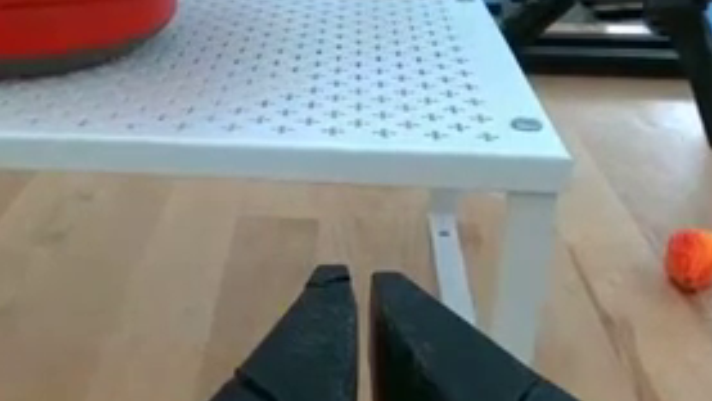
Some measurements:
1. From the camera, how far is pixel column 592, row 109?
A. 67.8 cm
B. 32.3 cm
A. 67.8 cm
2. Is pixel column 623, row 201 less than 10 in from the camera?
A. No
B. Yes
A. No
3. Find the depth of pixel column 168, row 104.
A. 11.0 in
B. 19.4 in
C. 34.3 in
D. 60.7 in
A. 11.0 in
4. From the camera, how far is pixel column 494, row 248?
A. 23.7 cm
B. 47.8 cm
B. 47.8 cm
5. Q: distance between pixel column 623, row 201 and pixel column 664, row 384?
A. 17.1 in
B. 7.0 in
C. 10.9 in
B. 7.0 in
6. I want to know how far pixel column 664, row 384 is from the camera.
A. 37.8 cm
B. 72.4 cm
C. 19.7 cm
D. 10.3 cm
A. 37.8 cm
